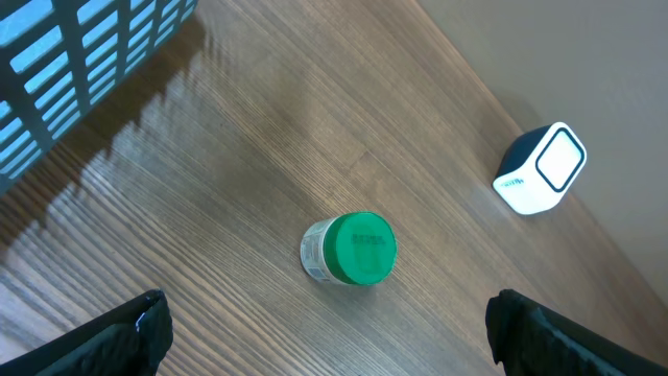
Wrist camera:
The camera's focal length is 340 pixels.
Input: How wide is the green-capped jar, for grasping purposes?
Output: 2.4 in
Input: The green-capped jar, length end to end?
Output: 3.8 in or so.
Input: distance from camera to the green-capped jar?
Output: Close to 11.7 in.
